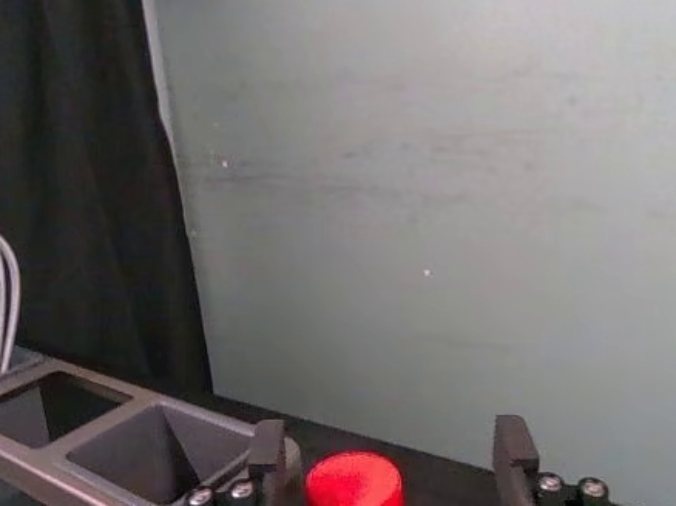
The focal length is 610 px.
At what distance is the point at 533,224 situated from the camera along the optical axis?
682 millimetres

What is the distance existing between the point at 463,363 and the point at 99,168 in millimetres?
588

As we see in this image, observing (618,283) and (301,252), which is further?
(301,252)

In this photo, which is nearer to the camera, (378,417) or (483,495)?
(483,495)

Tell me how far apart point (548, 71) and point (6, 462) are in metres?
0.587

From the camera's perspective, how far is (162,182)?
91.5 cm

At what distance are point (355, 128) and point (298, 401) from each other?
0.440m

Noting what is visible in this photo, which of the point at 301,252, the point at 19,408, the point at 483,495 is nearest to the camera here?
the point at 19,408

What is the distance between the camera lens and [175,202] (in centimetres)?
92.9

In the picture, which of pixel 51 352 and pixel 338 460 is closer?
pixel 338 460

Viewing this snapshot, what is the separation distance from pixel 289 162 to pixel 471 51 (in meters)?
0.296

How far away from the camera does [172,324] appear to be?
967mm

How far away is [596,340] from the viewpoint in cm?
68.2

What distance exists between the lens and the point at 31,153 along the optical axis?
841mm

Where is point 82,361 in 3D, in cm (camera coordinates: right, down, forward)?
(-29.2, 12.4, 70.4)

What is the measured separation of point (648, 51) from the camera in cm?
56.9

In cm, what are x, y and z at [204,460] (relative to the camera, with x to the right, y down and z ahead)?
(-5.3, 8.3, 24.7)

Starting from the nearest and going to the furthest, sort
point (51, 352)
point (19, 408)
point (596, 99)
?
point (19, 408), point (596, 99), point (51, 352)

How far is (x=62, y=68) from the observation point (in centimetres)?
83.8

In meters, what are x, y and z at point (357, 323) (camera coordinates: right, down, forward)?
(0.027, 0.097, 0.853)

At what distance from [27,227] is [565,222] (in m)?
0.715

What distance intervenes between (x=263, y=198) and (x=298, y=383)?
0.290 meters

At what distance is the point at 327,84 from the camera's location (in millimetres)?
768
